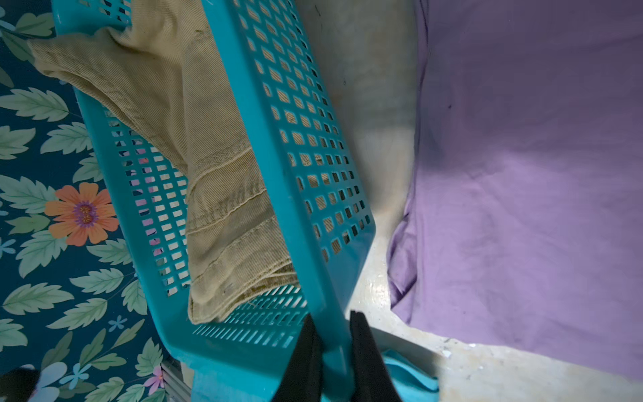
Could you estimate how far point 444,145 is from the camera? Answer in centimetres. I'd say 14.7 centimetres.
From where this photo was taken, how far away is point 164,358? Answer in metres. Roughly 0.528 metres.
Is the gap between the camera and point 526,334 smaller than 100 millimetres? No
